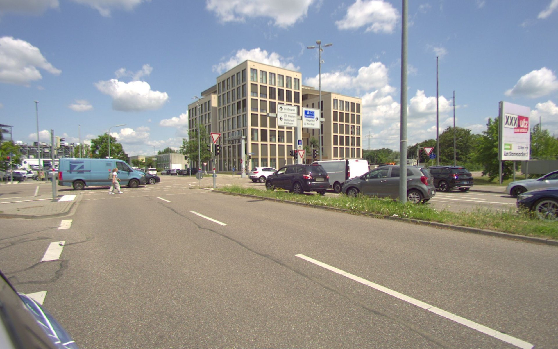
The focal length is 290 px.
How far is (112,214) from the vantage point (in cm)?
989

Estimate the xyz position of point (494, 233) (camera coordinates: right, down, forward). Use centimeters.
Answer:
(416, 109, 548)

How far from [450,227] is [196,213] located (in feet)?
23.9

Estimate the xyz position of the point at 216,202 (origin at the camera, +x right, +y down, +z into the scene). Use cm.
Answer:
(-263, 126, 1315)

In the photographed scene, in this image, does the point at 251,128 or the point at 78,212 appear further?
the point at 251,128

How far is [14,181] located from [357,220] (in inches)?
1848

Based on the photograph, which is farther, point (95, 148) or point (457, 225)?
point (95, 148)

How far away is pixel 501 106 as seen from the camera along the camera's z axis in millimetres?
21344

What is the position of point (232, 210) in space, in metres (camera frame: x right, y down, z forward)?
(-1.47, 1.27, 10.12)

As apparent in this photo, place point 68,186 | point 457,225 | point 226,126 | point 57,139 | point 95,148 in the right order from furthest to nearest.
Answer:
point 226,126, point 95,148, point 68,186, point 57,139, point 457,225

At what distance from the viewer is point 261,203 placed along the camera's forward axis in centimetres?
1236

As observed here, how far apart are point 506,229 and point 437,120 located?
24526mm

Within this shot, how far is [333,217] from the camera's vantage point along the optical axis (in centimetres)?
822

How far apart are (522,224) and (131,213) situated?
10844 millimetres

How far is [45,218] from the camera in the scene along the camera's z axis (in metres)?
8.83

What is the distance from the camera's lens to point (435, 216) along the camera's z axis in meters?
7.28

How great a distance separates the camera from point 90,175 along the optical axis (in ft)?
70.4

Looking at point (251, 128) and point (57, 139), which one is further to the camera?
point (251, 128)

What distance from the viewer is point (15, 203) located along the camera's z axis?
1489 cm

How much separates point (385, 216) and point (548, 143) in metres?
49.1

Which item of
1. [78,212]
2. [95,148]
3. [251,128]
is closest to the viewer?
[78,212]

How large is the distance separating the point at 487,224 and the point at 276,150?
68870mm

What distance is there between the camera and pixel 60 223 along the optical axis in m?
8.10
